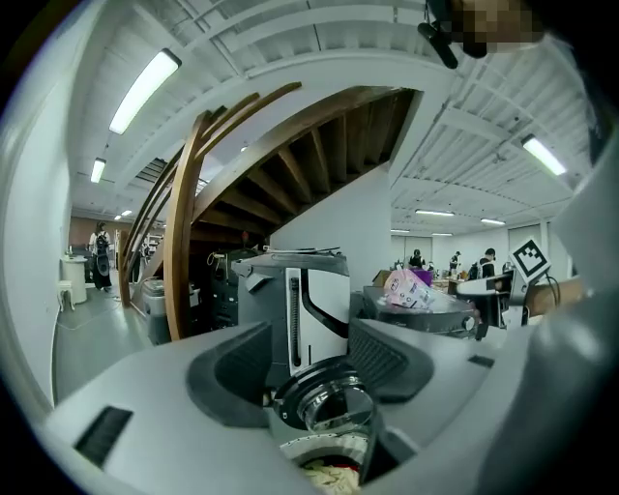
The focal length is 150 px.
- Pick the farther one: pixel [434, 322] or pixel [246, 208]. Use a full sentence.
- Measured from the camera, the farther of pixel [434, 322] and pixel [246, 208] is pixel [246, 208].
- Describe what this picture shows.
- A fisheye view over a grey gripper shows a large white-walled room with a wooden staircase, a grey and white bin-like object, cluttered surfaces and several people in the background.
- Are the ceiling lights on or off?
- The ceiling lights are on.
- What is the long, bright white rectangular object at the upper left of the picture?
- A ceiling light
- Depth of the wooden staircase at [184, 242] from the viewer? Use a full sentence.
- In this image, the depth of the wooden staircase at [184, 242] is roughly 915 mm.
